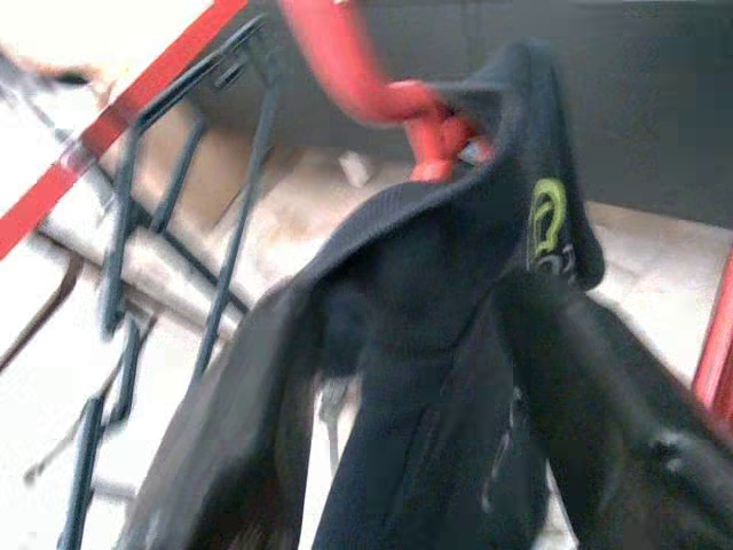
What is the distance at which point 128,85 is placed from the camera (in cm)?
32.1

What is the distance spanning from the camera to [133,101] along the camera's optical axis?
32.3cm

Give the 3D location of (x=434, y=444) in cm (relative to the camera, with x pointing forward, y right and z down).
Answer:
(11.1, 1.7, 4.3)

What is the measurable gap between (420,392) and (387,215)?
0.145ft

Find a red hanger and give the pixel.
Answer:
[379, 86]

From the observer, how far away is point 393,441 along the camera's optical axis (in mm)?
107

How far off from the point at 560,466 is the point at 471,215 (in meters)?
0.05

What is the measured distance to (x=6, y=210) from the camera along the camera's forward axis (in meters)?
0.28

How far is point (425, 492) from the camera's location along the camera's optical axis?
0.11 m

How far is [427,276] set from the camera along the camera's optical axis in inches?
3.84

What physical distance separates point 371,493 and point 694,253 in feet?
3.21

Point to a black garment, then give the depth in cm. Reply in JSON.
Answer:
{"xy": [434, 379], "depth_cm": 10.9}

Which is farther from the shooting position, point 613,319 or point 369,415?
point 369,415

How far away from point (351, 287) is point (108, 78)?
318 mm

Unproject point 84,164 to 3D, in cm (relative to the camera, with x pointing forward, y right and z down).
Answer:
(29.8, -18.3, -6.6)

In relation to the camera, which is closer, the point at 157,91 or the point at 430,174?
the point at 430,174

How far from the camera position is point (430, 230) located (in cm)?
9.4

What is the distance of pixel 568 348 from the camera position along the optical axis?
7.1 cm

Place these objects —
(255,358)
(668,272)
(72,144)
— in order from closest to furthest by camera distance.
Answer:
(255,358)
(72,144)
(668,272)
